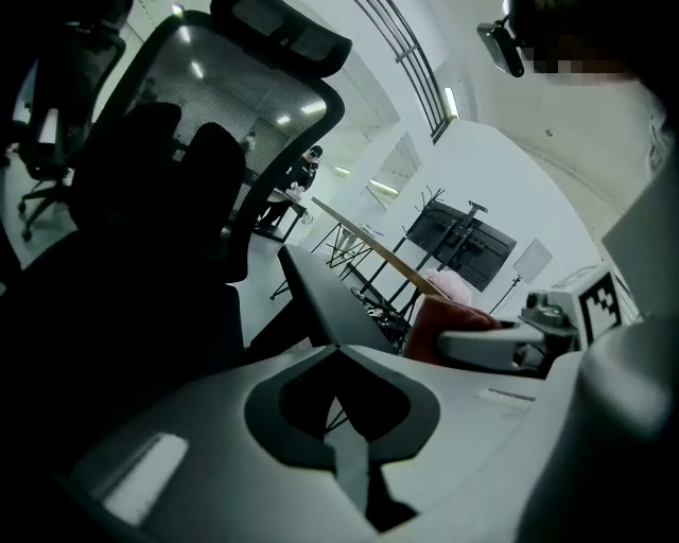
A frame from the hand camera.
Is the separation between the spot at pixel (388, 163) and the camera under 2 meters? (yes/no)
No

Which would the camera see as farther away: the spot at pixel (407, 146) or the spot at pixel (259, 293)? Reply in plain English.
The spot at pixel (407, 146) is further.

Is the spot at pixel (357, 188) or the spot at pixel (452, 337) the nearer one? Reply in plain English.
Looks like the spot at pixel (452, 337).

From the camera, how far is the spot at pixel (424, 184)? Reply in plain English.
It's 2.23 meters away.

Depth estimate for the spot at pixel (366, 128), please. Reply in plain English.
Looks like 2.61 meters.

Measure how far the spot at pixel (388, 163) and the spot at pixel (366, 128) are from each other. Reply in plain English.
Around 1.16 meters.

